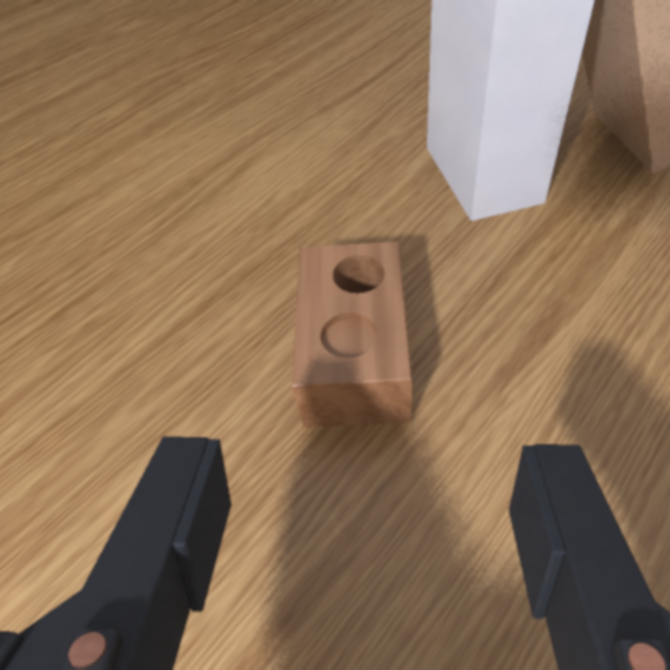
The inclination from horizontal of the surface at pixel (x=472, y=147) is 89°.
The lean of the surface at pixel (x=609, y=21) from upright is 25°.
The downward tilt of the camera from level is 52°.
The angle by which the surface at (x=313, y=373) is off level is 0°.
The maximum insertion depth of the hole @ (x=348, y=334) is 0.4cm.
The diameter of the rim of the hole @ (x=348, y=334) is 1.9cm.
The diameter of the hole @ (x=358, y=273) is 1.9cm.
